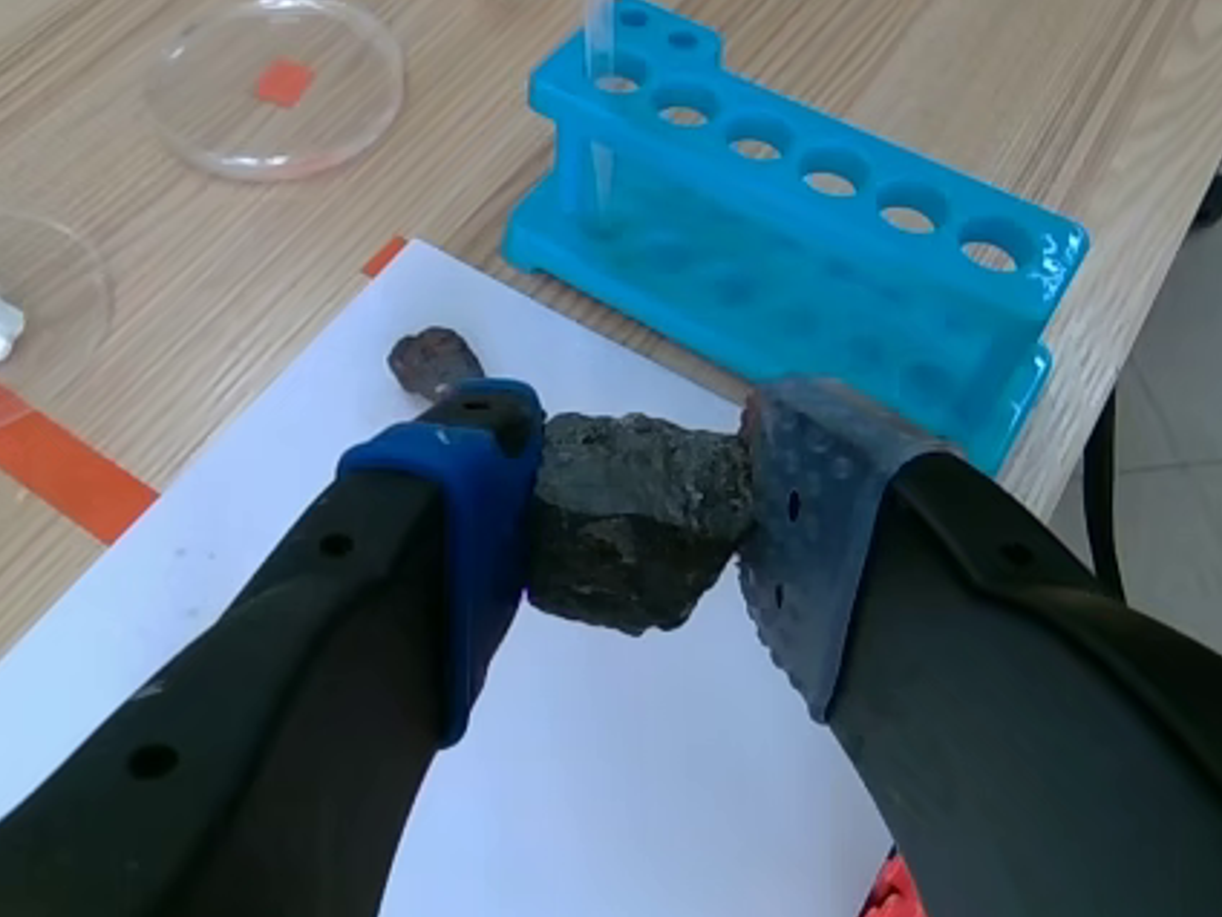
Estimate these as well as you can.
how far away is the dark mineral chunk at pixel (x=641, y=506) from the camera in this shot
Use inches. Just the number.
5.4

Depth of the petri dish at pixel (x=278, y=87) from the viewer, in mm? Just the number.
406

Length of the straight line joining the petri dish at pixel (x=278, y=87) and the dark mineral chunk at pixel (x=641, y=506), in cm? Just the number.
31.8

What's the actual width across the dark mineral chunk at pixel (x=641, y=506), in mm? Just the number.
25

